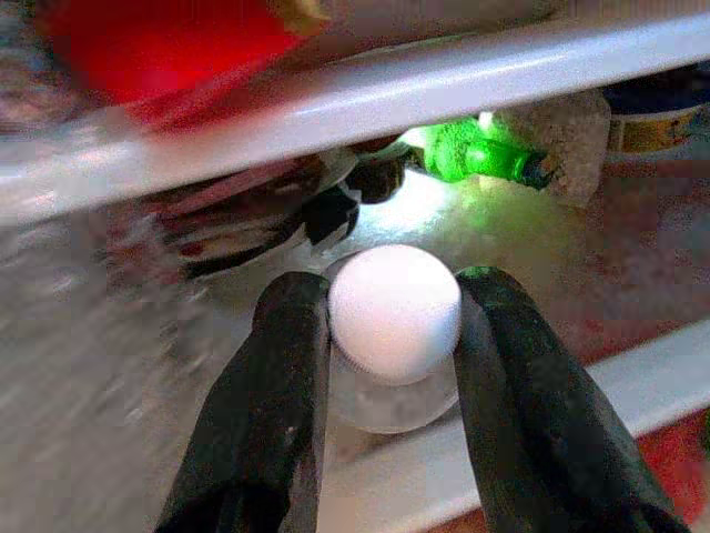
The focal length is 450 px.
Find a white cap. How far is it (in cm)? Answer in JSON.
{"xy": [395, 297], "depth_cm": 9.1}
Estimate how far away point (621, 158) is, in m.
0.356
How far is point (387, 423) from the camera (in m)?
0.107
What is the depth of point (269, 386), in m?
0.062
